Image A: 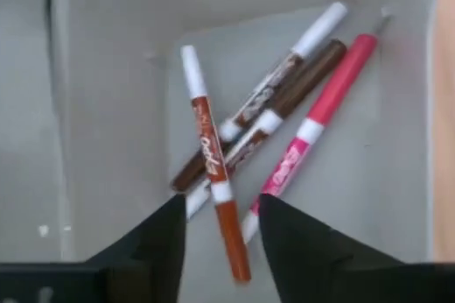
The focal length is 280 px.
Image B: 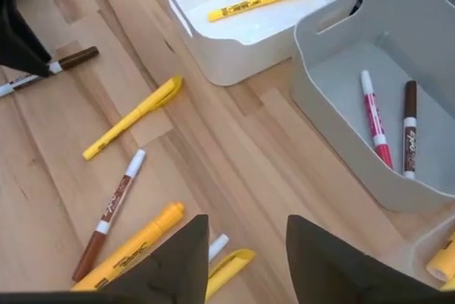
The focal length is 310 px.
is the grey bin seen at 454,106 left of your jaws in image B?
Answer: no
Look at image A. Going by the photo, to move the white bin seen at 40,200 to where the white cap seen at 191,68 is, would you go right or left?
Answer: right
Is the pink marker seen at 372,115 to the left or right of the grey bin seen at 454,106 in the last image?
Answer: left
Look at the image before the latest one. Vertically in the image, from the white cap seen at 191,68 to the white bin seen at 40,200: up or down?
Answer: down
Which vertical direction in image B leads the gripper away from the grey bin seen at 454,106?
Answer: down
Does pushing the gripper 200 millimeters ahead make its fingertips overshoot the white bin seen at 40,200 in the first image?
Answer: yes
